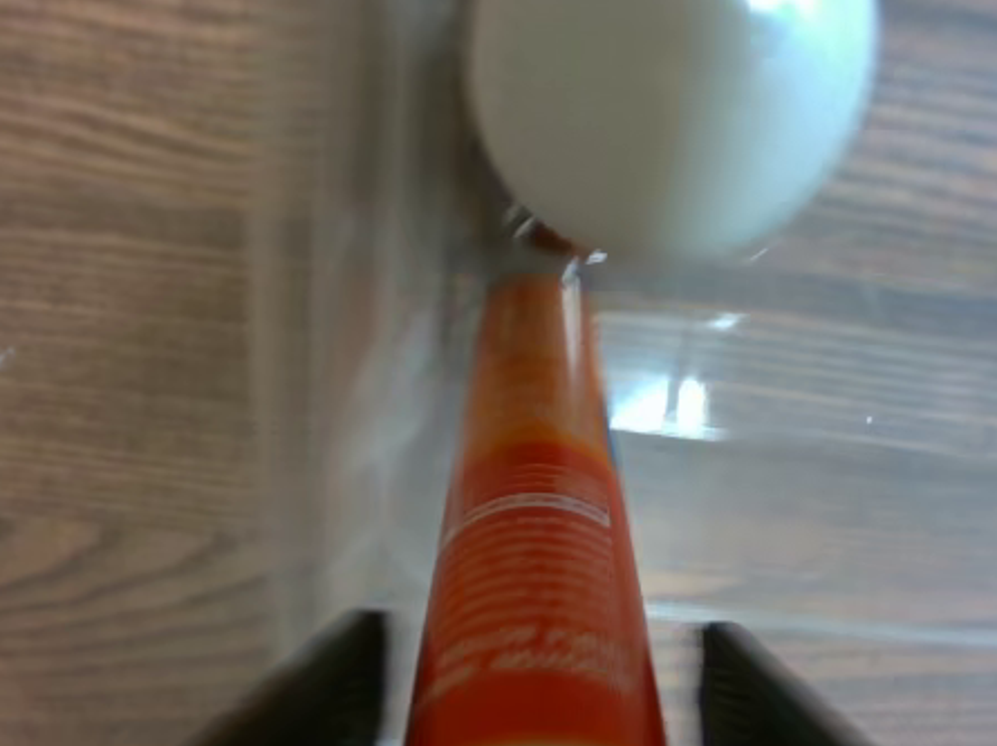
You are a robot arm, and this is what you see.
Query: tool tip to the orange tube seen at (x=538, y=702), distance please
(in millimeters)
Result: 28
